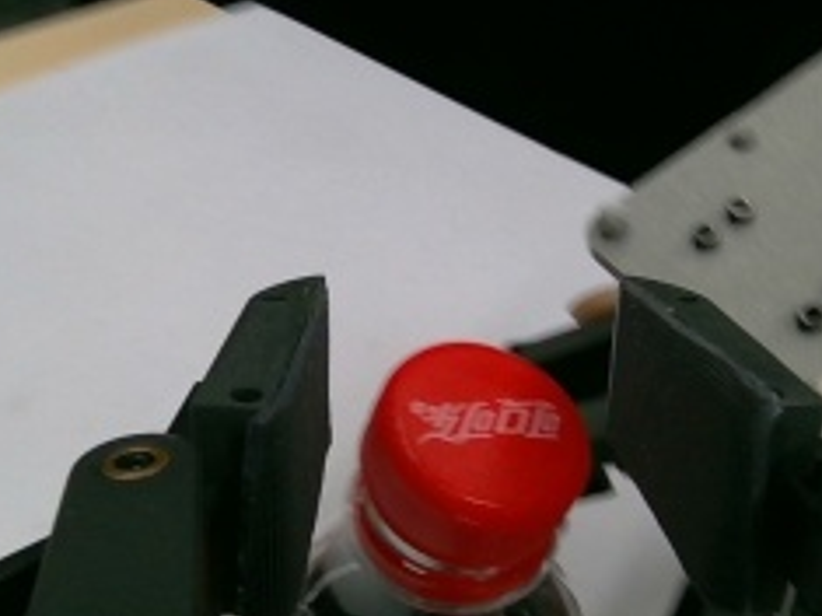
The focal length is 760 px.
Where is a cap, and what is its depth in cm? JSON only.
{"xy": [473, 439], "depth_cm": 10.7}
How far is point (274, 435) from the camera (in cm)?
7.9
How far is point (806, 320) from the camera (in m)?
0.110
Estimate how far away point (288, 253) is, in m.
0.431
